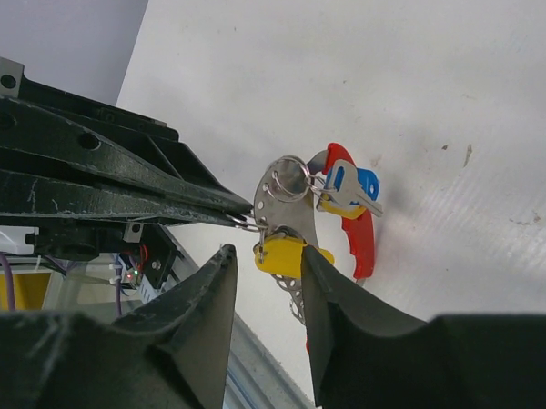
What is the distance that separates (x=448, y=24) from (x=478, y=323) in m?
0.284

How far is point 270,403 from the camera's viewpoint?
1.085 ft

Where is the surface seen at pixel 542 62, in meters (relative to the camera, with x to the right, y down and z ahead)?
(0.163, -0.086, 0.214)

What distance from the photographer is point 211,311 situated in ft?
0.279

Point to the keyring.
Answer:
(346, 187)

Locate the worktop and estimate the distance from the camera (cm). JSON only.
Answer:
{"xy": [436, 81], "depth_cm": 25.6}

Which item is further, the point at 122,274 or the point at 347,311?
the point at 122,274

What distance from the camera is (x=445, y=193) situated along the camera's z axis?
0.798 feet

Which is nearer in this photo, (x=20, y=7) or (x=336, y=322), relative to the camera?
(x=336, y=322)

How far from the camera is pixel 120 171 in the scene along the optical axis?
163 mm

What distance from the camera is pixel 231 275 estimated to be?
122 mm

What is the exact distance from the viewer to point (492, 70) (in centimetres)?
23.1

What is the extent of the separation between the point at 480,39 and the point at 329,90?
0.402 ft

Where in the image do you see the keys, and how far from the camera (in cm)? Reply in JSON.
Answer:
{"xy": [285, 204], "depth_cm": 18.2}

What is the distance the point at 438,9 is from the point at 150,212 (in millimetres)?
252

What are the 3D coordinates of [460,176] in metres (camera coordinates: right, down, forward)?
(0.126, -0.019, 0.238)

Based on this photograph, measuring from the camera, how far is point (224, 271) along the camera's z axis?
0.365 ft

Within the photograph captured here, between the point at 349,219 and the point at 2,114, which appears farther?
the point at 349,219

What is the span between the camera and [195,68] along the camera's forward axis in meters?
0.489

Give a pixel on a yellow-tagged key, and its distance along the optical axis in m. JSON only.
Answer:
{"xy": [285, 255], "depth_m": 0.177}

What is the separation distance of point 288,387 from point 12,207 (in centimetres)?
26.8
